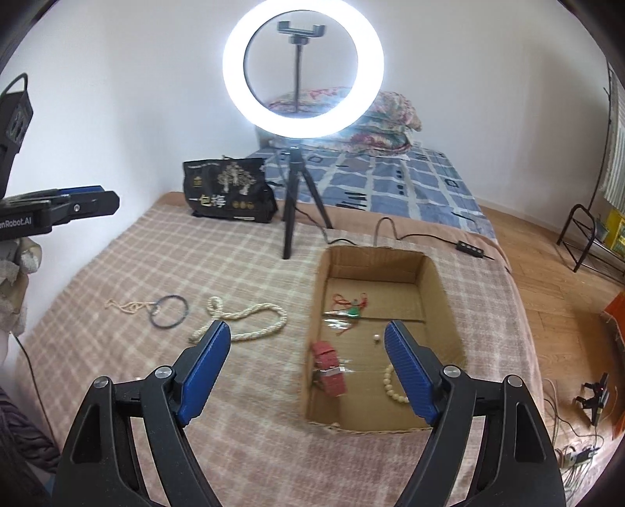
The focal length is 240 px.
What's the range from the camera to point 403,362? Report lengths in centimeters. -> ~8.8 cm.
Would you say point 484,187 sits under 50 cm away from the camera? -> Nope.
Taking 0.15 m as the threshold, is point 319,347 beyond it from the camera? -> Yep.
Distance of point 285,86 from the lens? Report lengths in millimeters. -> ~1195 mm.
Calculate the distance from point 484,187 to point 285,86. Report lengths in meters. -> ~1.470 m.
